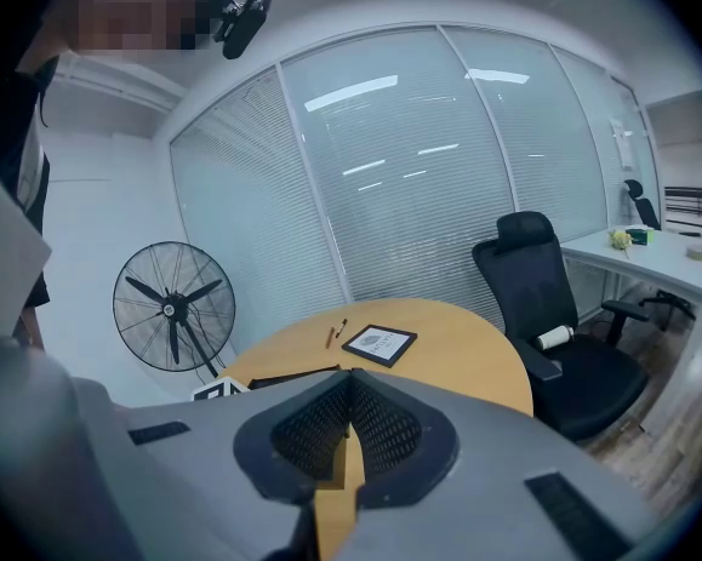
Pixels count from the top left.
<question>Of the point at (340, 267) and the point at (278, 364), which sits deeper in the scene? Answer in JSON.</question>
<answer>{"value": "point at (340, 267)"}</answer>
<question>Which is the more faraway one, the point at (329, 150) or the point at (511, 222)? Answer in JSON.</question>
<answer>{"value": "point at (329, 150)"}</answer>
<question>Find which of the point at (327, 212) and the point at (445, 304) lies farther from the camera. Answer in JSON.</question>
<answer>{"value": "point at (327, 212)"}</answer>
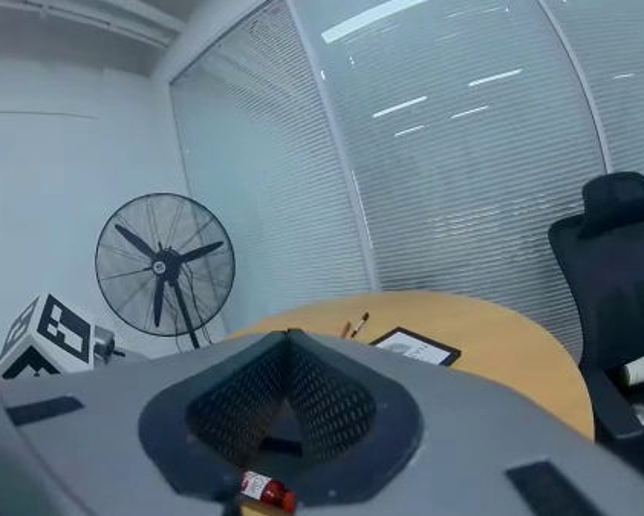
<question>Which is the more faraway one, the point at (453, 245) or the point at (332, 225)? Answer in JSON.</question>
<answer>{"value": "point at (332, 225)"}</answer>
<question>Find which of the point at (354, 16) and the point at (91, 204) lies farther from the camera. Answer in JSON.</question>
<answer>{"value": "point at (91, 204)"}</answer>
